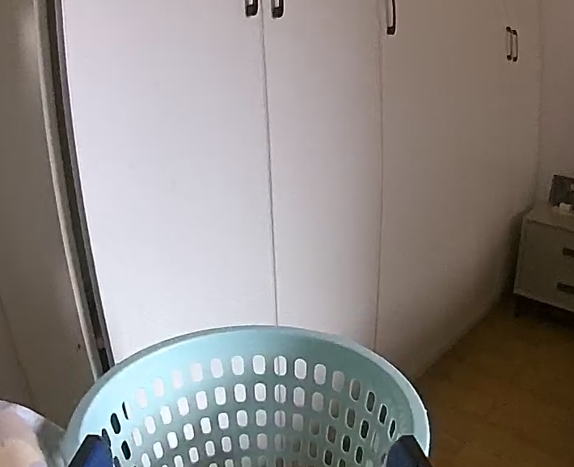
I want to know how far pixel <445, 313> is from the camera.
The depth is 162 cm.
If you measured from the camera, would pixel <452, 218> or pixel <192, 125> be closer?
The nearer one is pixel <192, 125>.
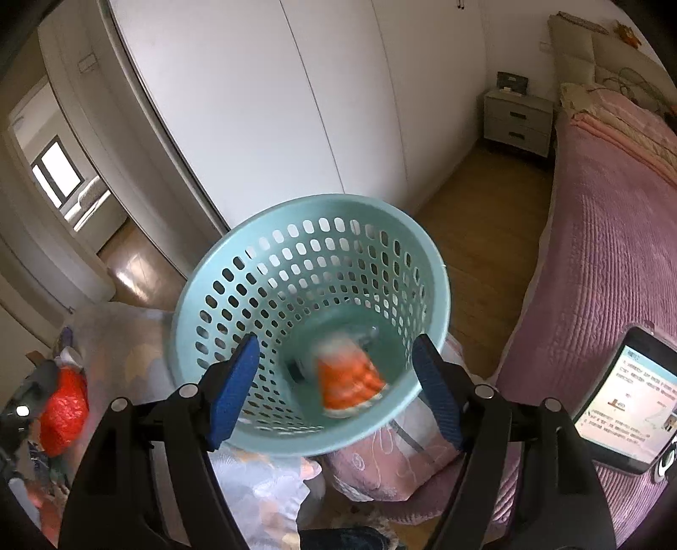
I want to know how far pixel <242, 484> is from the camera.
The depth is 17 cm.
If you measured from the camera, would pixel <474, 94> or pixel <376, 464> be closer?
The nearer one is pixel <376, 464>.
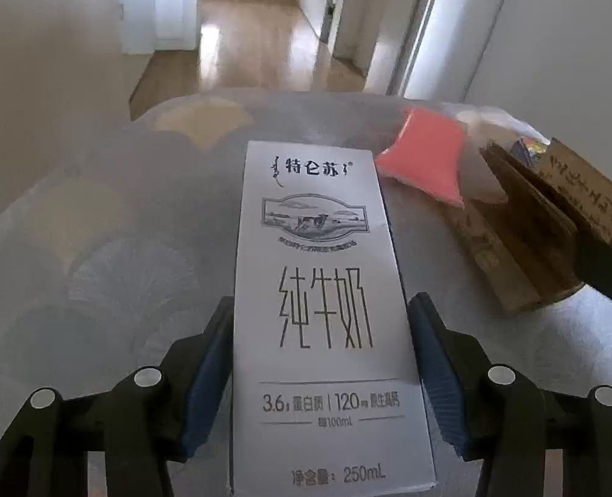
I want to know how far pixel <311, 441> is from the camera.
The depth is 9 cm.
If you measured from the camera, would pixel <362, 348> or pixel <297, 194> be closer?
The nearer one is pixel <362, 348>.
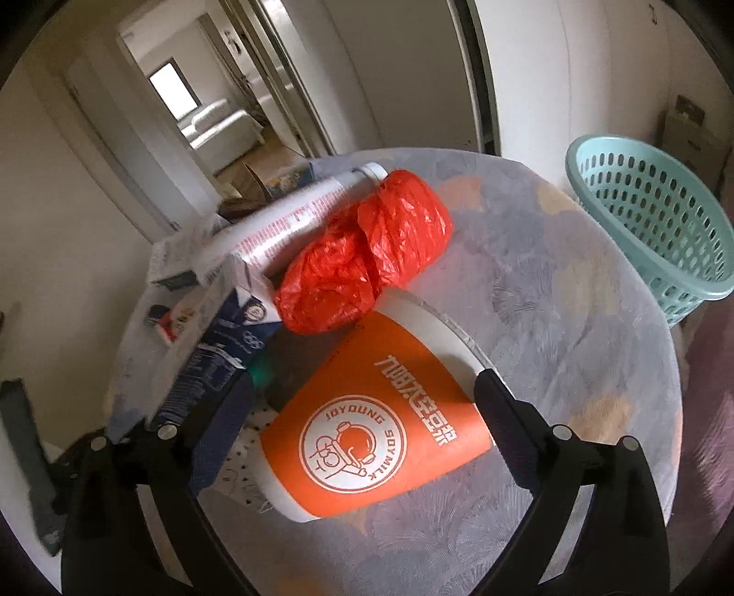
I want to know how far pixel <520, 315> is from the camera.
The depth is 16 cm.
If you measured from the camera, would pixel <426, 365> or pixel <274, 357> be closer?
The nearer one is pixel <426, 365>.
